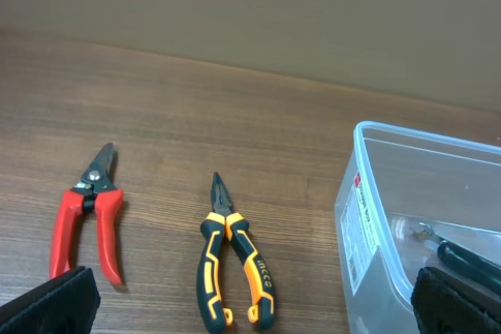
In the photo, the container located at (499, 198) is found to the right of the gripper.
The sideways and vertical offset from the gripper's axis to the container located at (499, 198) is 9.7 inches to the right and 4.2 inches down.
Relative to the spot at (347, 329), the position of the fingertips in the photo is higher.
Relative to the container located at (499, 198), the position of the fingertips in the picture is lower.
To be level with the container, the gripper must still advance 8.6 inches.
